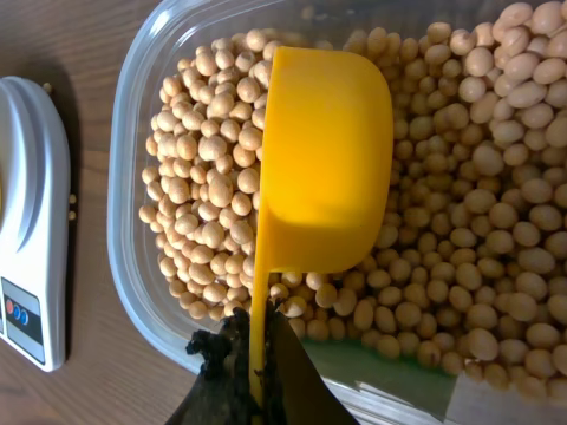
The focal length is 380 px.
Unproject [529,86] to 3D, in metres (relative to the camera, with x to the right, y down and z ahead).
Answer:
(0.058, -0.030, 0.096)

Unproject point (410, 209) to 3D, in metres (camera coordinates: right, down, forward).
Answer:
(0.036, -0.001, 0.113)

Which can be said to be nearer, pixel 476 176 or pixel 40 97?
pixel 476 176

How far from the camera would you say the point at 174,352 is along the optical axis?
11.5cm

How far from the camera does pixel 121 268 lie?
0.128 meters

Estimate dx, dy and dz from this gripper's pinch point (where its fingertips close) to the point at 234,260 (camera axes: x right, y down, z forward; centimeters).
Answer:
(-0.6, -1.9, 2.5)

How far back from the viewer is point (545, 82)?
3.68 inches

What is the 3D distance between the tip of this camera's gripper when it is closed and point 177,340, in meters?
0.033

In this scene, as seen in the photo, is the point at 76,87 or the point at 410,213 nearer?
the point at 410,213

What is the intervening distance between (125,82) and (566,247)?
0.134 metres

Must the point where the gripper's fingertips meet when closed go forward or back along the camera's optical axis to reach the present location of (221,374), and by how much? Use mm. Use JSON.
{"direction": "back", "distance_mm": 25}

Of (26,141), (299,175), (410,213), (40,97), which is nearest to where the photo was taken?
(299,175)

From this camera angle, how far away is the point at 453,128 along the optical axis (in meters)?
0.109

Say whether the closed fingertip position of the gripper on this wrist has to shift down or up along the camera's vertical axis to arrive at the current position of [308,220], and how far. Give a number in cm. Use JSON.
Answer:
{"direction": "up", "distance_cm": 3.2}

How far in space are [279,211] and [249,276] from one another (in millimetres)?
33

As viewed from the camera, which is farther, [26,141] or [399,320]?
[26,141]

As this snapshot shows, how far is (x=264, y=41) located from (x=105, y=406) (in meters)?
0.262

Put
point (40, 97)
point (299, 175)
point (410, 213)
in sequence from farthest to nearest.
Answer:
point (40, 97) > point (410, 213) > point (299, 175)

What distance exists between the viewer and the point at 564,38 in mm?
90

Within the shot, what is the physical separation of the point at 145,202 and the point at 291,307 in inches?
2.51

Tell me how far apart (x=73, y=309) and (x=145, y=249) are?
0.189 metres

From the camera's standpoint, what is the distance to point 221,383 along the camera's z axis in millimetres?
67

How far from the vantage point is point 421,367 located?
104mm

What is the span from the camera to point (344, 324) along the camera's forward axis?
0.379 feet

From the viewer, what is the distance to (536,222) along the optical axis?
9.8 cm

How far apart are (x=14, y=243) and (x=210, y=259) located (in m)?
0.217

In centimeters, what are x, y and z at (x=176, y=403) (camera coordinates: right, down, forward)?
(-6.3, 11.2, 21.9)
